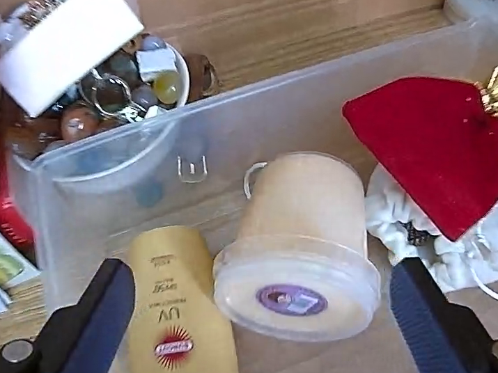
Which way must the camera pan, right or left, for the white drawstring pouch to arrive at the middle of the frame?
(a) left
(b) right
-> (b)
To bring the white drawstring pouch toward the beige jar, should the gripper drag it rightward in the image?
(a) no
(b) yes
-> (a)
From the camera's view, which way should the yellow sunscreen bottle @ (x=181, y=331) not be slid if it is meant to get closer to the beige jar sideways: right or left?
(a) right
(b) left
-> (b)
